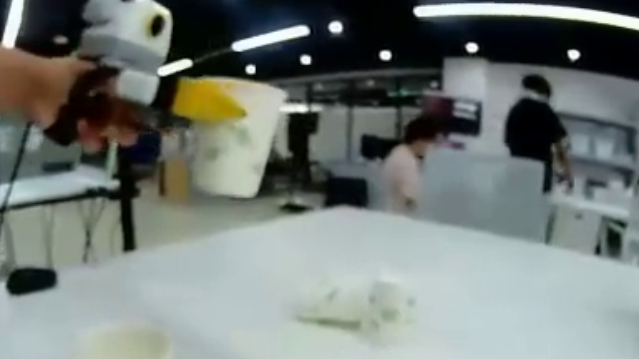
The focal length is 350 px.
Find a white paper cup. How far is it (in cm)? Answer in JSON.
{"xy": [231, 155], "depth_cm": 24.5}
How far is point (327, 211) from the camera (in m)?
1.220
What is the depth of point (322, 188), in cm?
509.9
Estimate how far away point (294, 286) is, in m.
0.574
